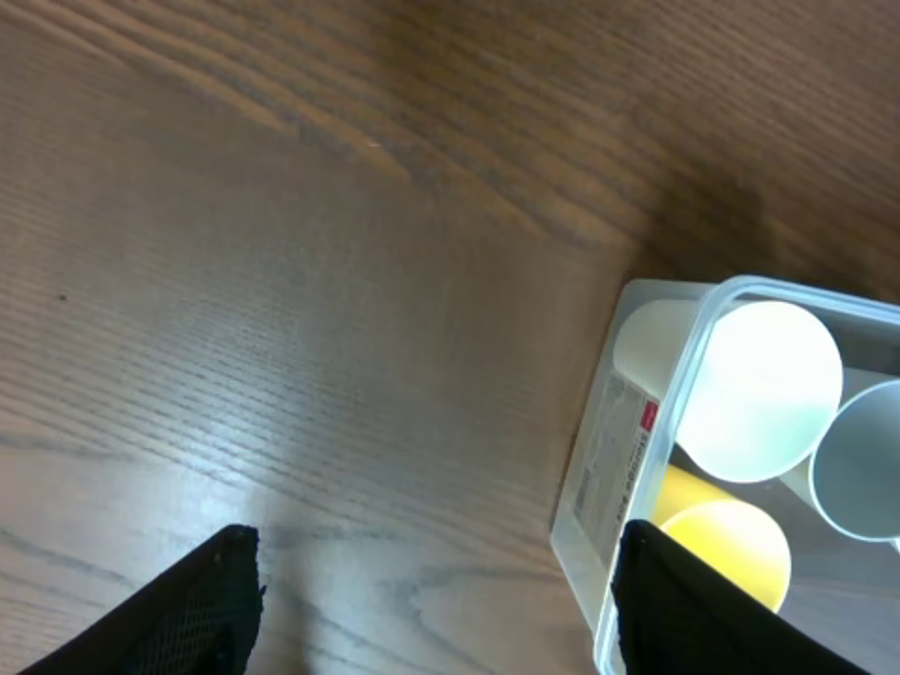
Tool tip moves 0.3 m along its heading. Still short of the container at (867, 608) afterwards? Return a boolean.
false
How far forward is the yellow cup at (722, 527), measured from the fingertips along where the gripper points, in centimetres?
13.5
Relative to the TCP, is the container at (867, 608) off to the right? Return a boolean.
true
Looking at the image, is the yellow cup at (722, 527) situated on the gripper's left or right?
right
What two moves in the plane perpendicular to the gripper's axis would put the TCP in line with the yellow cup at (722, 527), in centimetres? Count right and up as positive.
[13.4, -12.3]
